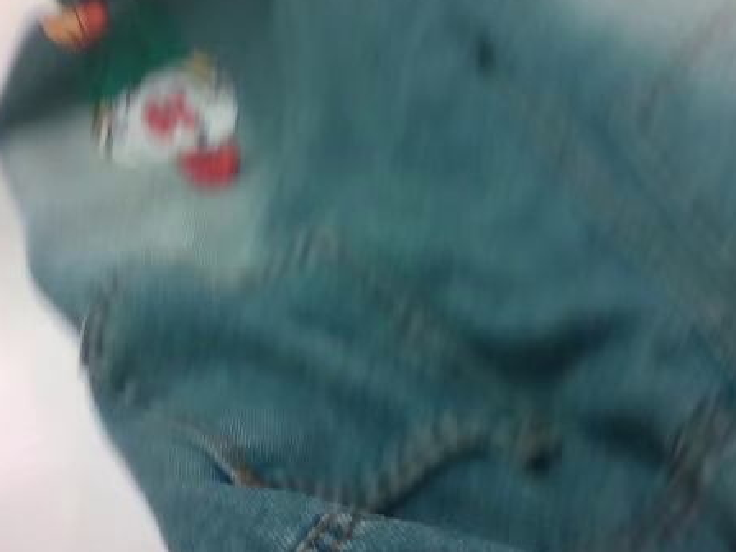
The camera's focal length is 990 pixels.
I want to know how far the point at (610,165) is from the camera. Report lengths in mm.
about 359 mm
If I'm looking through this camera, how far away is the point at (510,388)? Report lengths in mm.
about 306 mm
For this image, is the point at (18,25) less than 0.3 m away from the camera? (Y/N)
N
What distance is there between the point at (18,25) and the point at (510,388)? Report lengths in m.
about 0.350 m
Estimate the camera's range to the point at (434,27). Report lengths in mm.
about 429 mm
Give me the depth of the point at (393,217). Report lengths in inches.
about 14.3 in
